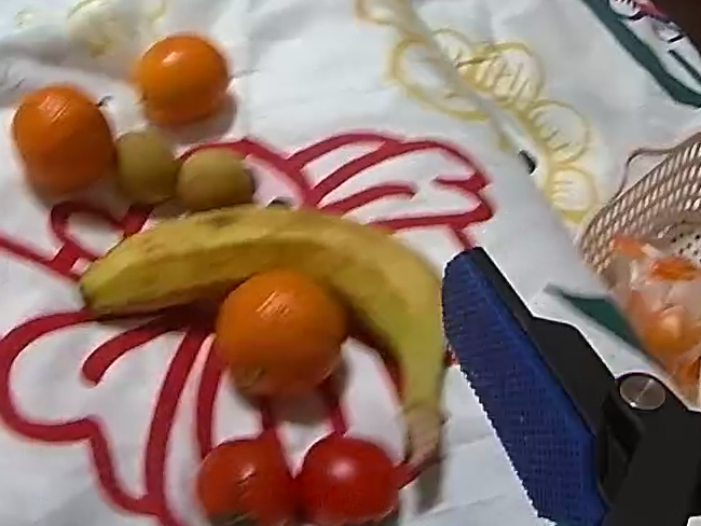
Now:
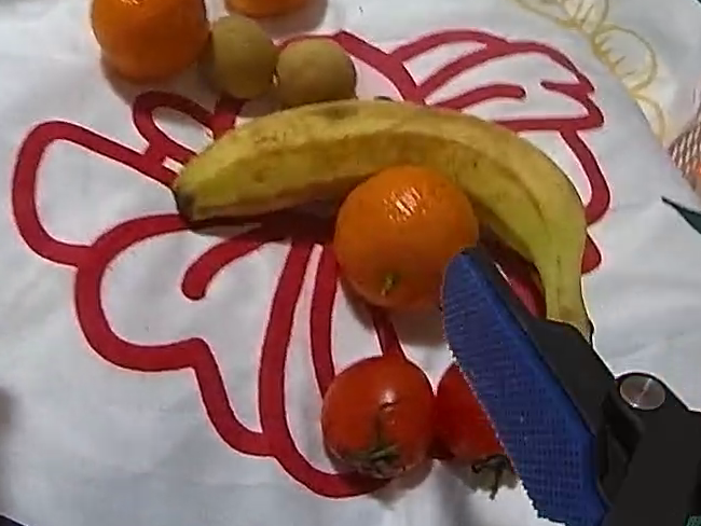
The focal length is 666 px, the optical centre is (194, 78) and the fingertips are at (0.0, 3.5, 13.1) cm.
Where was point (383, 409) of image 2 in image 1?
[240, 483]
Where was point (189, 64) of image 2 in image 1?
[99, 176]
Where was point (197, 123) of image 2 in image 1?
[110, 226]
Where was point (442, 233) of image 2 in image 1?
[303, 332]
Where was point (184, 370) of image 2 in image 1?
[80, 442]
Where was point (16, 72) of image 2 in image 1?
out of view
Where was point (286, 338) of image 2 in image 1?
[171, 418]
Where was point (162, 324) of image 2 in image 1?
[62, 404]
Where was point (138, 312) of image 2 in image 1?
[42, 393]
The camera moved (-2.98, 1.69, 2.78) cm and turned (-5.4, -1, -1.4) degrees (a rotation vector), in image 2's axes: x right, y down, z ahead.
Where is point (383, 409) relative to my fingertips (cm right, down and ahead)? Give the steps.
Same point in image 1: (240, 483)
Lens distortion: too large to triangulate
Depth ≈ 13.1 cm
Right of the camera ≈ 4.2 cm
Down from the camera ≈ 7.4 cm
Offset = (right, down, depth) − fingertips = (4.2, 7.4, 13.1) − (0.0, 3.5, 13.1) = (4.2, 3.9, 0.0) cm
If I closed now, would that point be between the fingertips? no
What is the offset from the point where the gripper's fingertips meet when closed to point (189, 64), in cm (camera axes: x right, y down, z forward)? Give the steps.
Same point in image 1: (99, 176)
Lens distortion: small
With the camera's turn undone = (99, 176) rotated by (5.4, 1, 1.4) degrees = (110, 110)
Parallax in x = 110 − 189 = -79 px
Pixels from centre = 110 − 194 = -84 px
Depth = (focal length × move right − pixels from centre × move ahead) ÷ parallax = (666 × (-2.98) − (-84) × 2.78) ÷ (-79) = (-1984.68 − (-233.52)) ÷ (-79) = -1751.16 ÷ (-79) = 22.2 cm
Right of the camera = (x − centre x) × depth ÷ focal length = (189 − 194) × 22.2 ÷ 666 = -0.2 cm
Down from the camera = (y − centre y) × depth ÷ focal length = (64 − 78) × 22.2 ÷ 666 = -0.5 cm
Offset = (right, down, depth) − fingertips = (-0.2, -0.5, 22.2) − (0.0, 3.5, 13.1) = (-0.2, -4.0, 9.1) cm
If I closed now, would that point be between the fingertips? no
